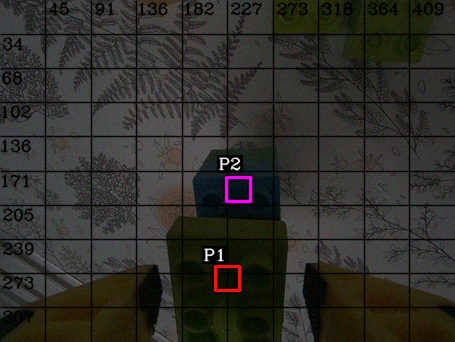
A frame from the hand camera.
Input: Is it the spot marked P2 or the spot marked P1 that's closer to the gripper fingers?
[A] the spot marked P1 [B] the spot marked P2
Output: A
